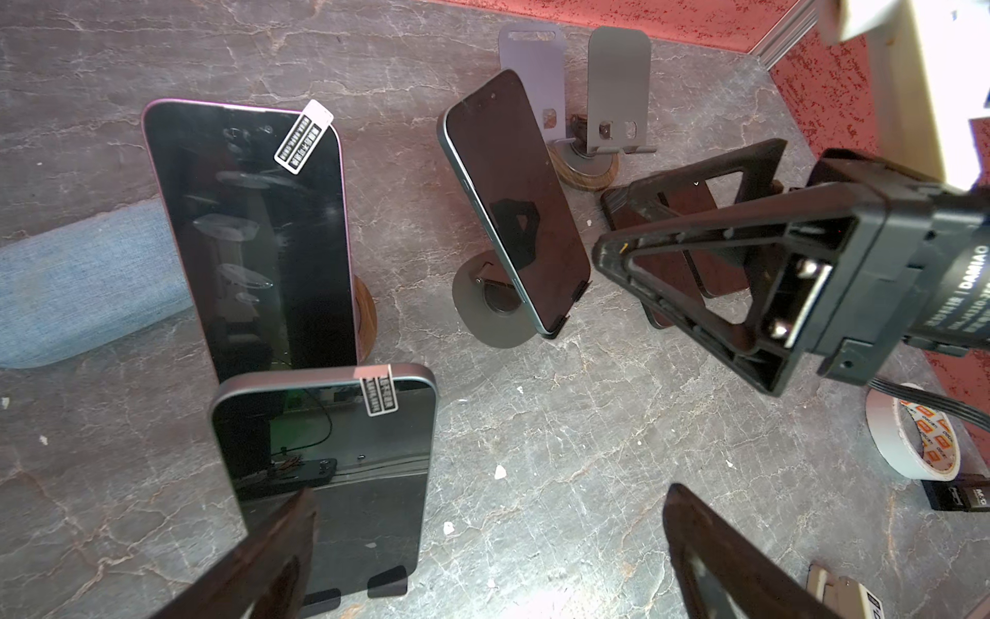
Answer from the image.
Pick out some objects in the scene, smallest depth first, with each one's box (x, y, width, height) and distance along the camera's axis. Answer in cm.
1. black smartphone: [210, 364, 228, 253]; 12.8 cm
2. black smartphone: [142, 100, 215, 281]; 16.5 cm
3. black smartphone: [438, 70, 152, 267]; 19.4 cm
4. phone stand: [353, 276, 24, 87]; 25.7 cm
5. phone stand: [498, 22, 69, 121]; 27.3 cm
6. phone stand: [452, 250, 84, 99]; 29.6 cm
7. phone stand: [549, 26, 107, 165]; 32.7 cm

